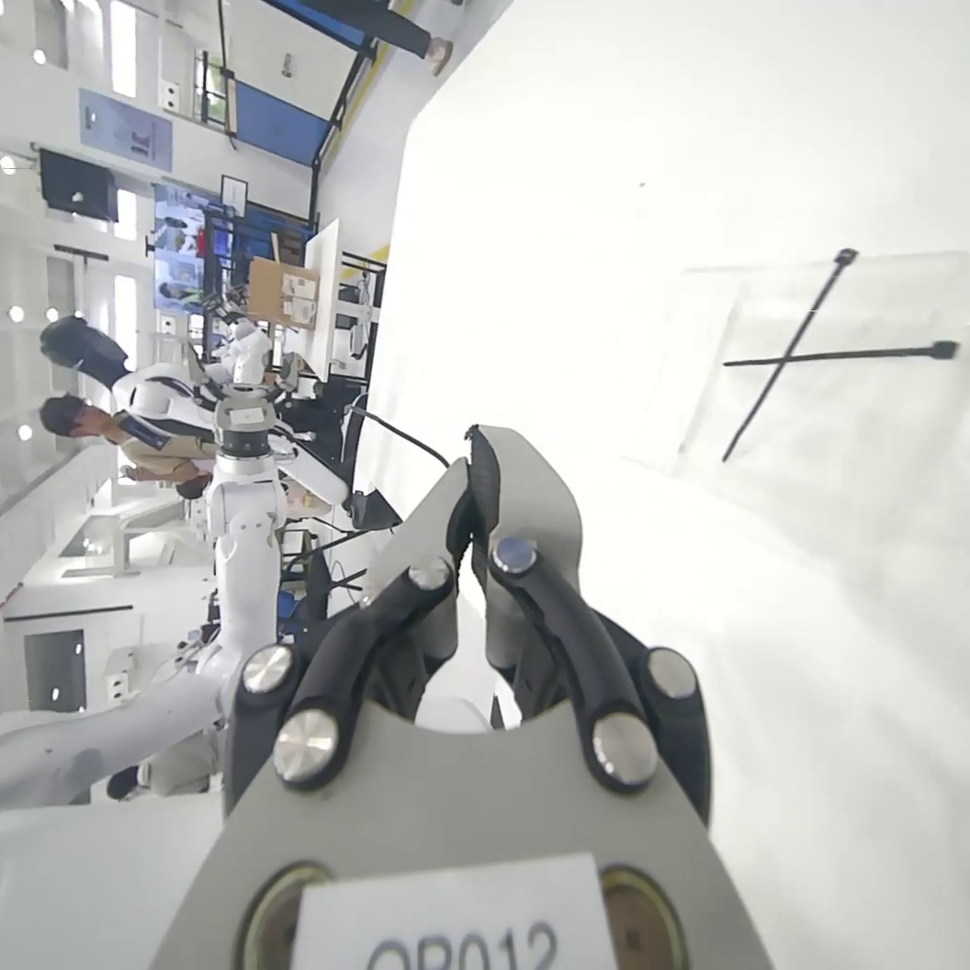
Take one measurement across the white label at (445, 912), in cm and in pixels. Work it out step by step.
Physical size ≈ 3.3 cm
Edges: (299, 912), (603, 912)
Size in pixels = 603 - 299 = 304 px
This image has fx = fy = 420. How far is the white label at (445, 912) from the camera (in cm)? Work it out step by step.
Depth = focal length · physical size / size in pixels = 420 · 3.3 / 304 = 4.6 cm
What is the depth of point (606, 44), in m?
0.30
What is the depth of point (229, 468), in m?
0.57
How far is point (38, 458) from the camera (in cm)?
461.6
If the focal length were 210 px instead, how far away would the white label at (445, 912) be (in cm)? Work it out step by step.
Depth = focal length · physical size / size in pixels = 210 · 3.3 / 304 = 2.3 cm
